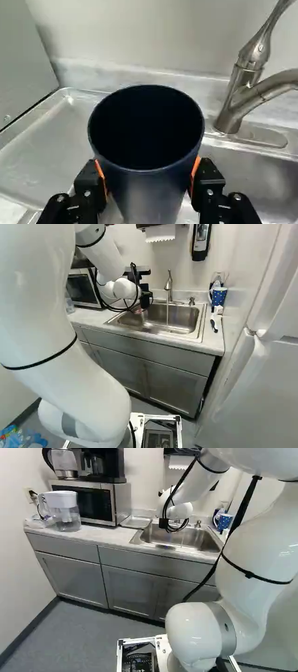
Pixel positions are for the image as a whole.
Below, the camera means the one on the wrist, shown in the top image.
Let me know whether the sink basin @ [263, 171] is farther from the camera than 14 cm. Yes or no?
Yes
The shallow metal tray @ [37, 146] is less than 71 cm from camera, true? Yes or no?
Yes
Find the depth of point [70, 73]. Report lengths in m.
0.492 m
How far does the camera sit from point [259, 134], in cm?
35.5 cm
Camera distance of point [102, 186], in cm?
12.6 cm
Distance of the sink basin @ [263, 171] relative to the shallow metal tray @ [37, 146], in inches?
19.4 in
